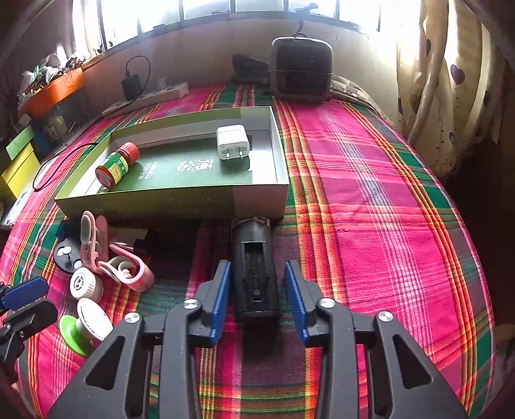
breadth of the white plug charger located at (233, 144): 1.3 inches.
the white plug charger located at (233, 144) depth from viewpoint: 7.5 inches.
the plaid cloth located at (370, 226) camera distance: 5.8 inches.
